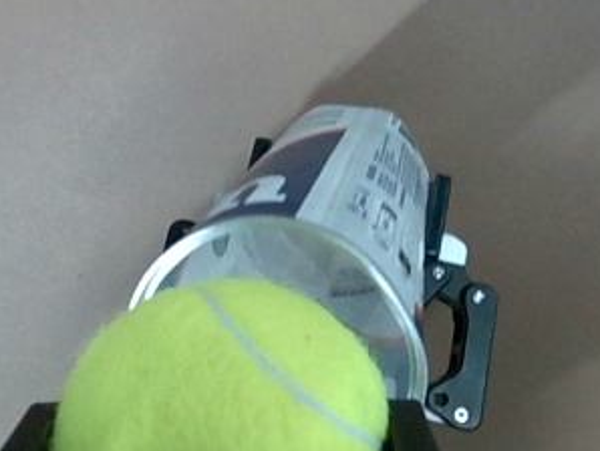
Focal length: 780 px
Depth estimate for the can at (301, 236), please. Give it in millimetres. 184
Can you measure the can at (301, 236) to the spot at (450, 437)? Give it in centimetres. 29.9
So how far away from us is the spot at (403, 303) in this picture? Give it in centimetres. 18.3
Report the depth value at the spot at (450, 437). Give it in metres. 0.447
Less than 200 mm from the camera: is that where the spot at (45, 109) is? no
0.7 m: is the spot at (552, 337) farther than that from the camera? no
